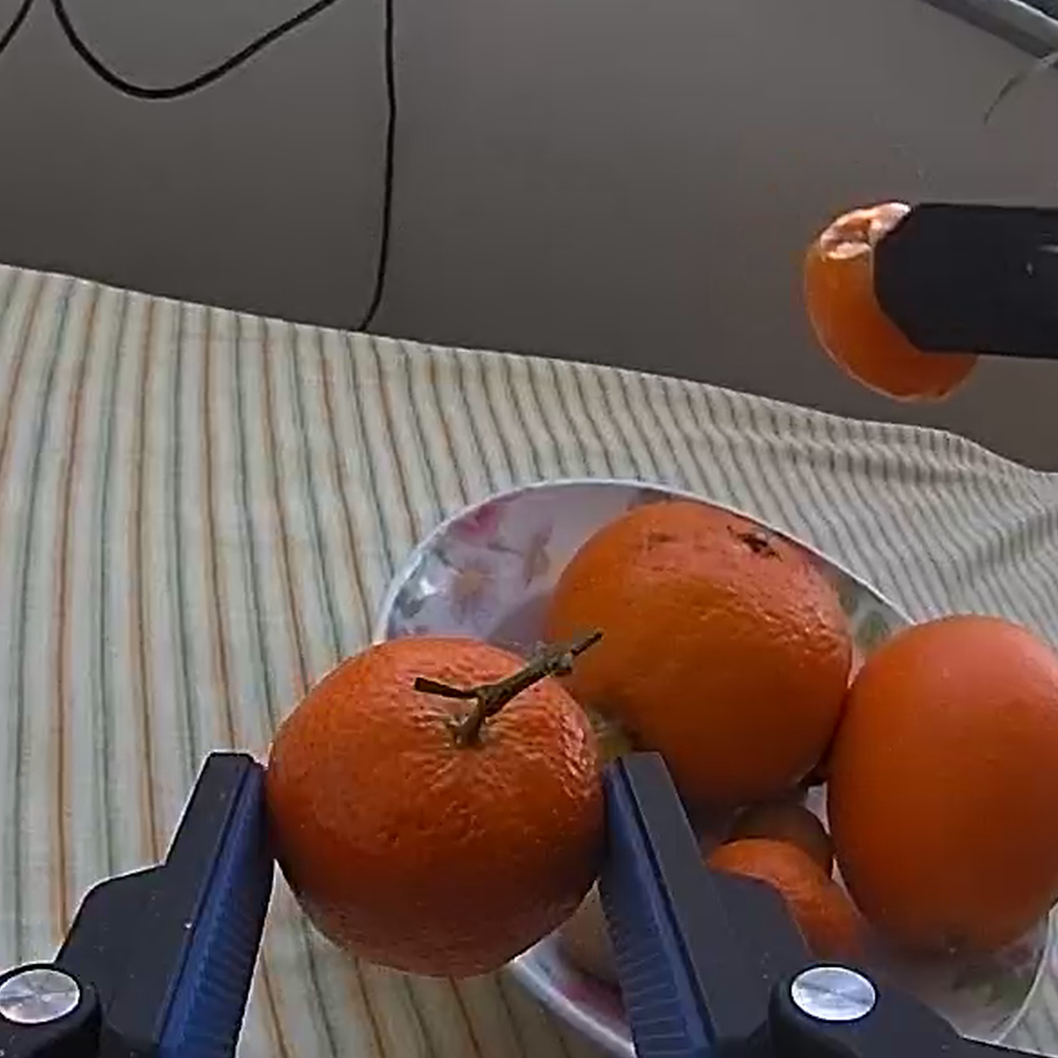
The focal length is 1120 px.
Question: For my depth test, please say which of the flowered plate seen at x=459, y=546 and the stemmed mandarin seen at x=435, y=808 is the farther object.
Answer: flowered plate

